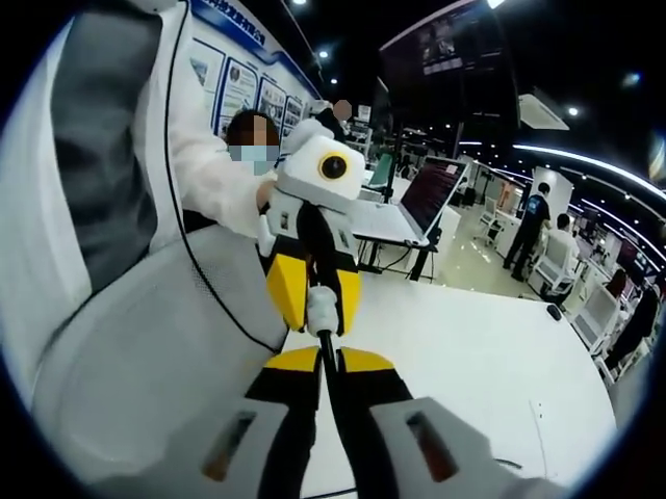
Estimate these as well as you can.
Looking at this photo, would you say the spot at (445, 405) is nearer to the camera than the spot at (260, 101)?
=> Yes
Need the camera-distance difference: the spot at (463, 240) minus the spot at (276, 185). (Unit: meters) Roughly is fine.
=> 3.54m
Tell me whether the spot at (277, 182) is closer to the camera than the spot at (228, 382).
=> Yes
